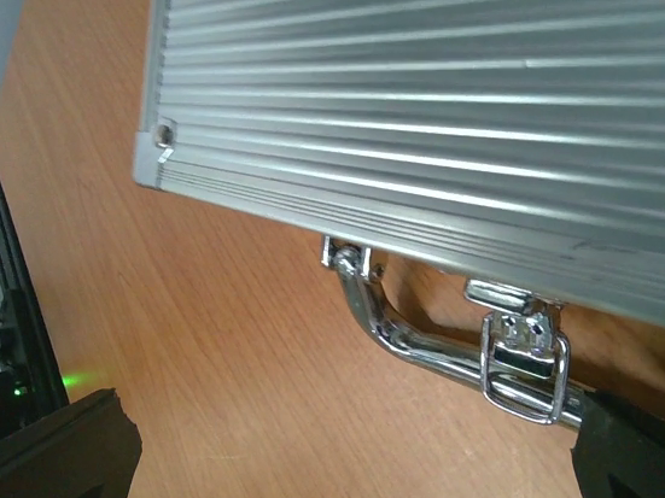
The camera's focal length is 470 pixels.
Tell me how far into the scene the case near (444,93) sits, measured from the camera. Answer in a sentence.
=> Looking through the camera, the case near (444,93) is about 7.4 centimetres away.
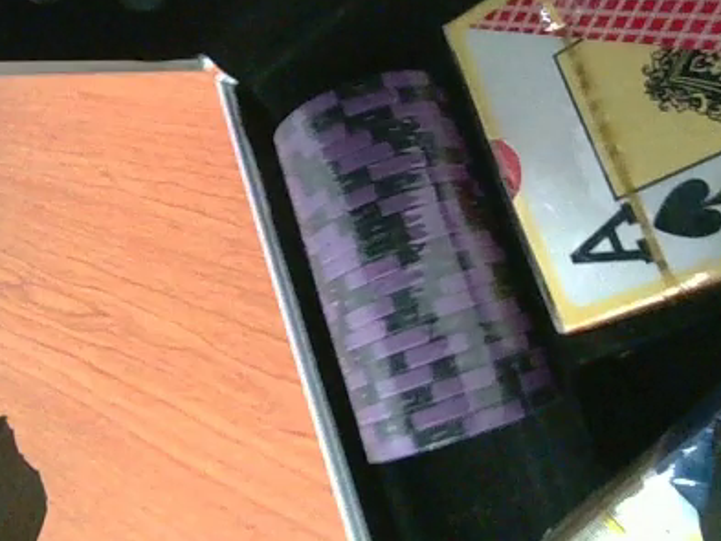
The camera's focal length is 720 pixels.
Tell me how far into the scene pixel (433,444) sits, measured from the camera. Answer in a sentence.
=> Looking through the camera, pixel (433,444) is about 12.7 centimetres away.
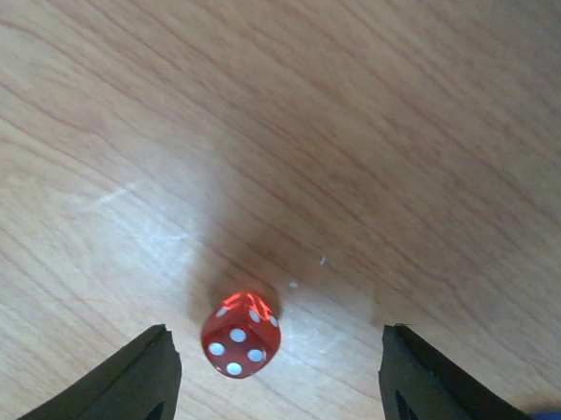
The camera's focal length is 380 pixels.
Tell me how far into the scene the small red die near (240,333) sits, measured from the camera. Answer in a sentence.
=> Looking through the camera, the small red die near (240,333) is about 9.1 centimetres away.
